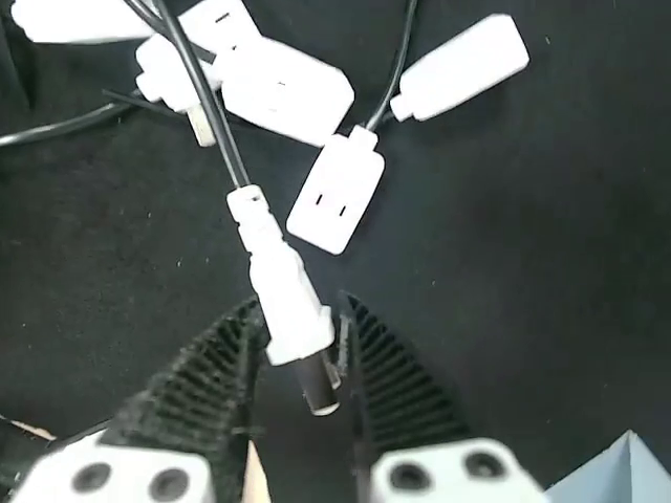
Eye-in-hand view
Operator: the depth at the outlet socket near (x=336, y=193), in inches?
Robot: 8 inches or so.
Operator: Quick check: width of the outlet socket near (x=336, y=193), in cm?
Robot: I'd estimate 3 centimetres.
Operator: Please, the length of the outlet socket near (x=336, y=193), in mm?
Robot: I'd put the outlet socket near (x=336, y=193) at 57 millimetres.
